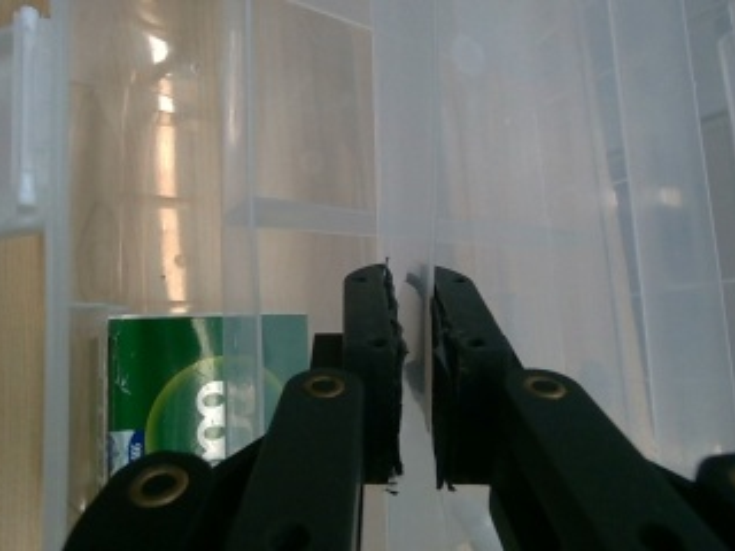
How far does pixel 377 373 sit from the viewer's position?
0.08 metres

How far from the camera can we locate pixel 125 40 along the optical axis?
25.7 centimetres

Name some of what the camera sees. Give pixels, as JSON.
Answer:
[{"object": "upright clear panel", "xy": [414, 173]}]

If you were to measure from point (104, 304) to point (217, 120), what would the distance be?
4.66 inches

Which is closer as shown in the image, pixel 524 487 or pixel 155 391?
pixel 524 487

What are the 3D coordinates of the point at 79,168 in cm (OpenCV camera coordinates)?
(-13.8, -5.1, 23.6)

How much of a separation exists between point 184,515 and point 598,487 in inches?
1.71

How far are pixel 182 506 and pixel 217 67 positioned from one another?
281 mm

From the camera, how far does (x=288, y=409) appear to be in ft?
0.22

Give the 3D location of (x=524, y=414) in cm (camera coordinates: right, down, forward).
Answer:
(2.0, 1.8, 6.4)

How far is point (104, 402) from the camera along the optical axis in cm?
16.2

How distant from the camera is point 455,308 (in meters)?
0.09

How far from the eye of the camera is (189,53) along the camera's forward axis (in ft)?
0.91

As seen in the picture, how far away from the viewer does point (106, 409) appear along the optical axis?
6.35 inches

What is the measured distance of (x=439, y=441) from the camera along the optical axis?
81 millimetres

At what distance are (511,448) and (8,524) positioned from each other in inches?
8.89

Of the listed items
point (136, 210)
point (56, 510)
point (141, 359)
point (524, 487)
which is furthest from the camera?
point (136, 210)

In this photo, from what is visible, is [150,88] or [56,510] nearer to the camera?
[56,510]
